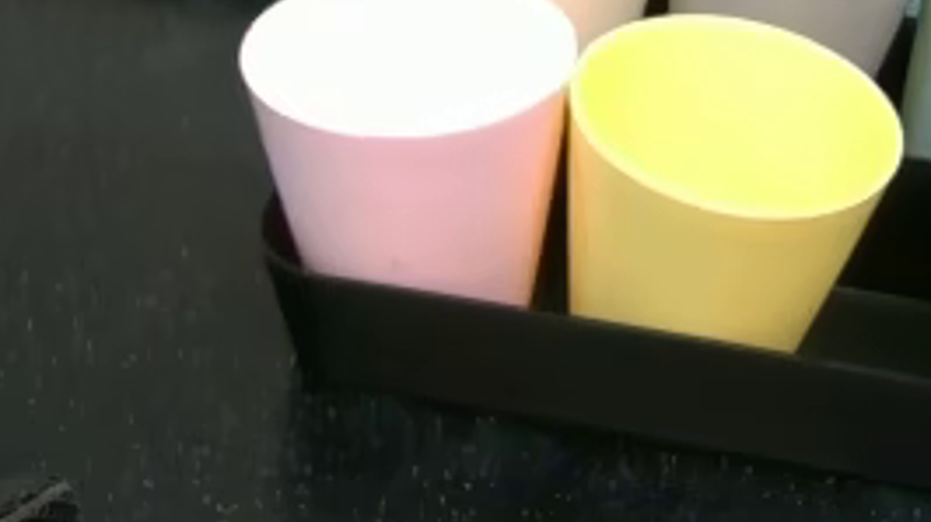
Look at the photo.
Prompt: Would you say the yellow cup at column 733, row 148 is wider than 3.8 inches?
a. No b. Yes
Response: a

Prompt: Picture the camera frozen in place: which way must the yellow cup at column 733, row 148 move to reach the horizontal centre of the image?
a. left b. right
Response: a

